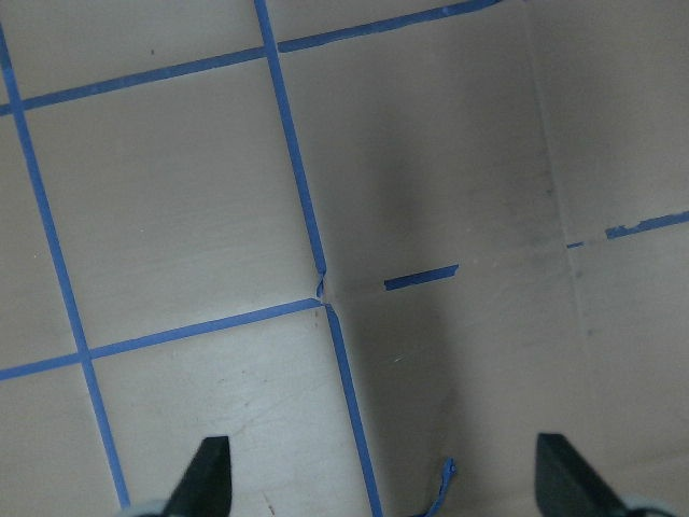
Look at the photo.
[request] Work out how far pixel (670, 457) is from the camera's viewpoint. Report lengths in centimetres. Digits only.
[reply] 51.4
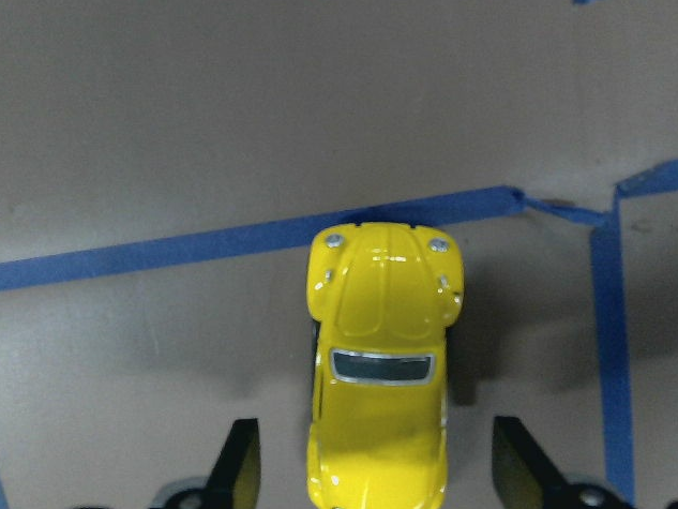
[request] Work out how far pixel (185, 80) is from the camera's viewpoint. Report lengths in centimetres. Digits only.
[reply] 16.7
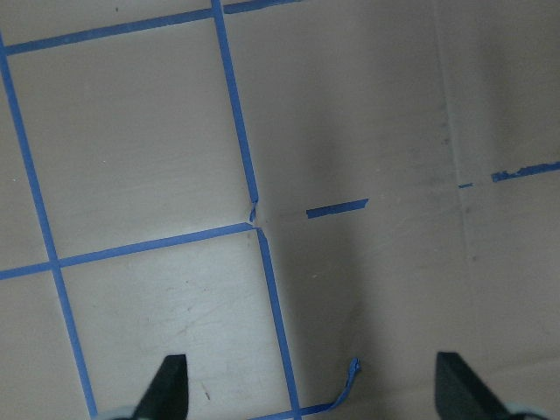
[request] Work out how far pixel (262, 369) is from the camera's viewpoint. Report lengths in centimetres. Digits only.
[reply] 49.7
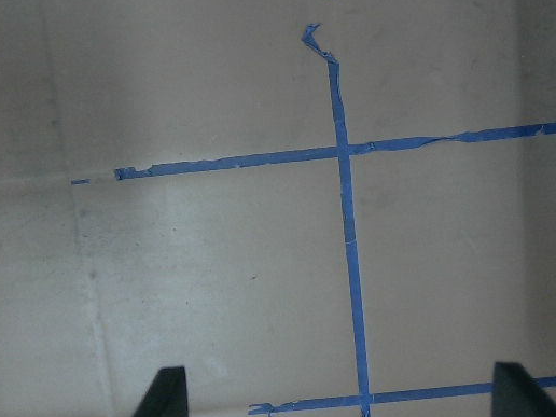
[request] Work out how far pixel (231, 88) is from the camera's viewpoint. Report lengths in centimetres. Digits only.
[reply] 44.8
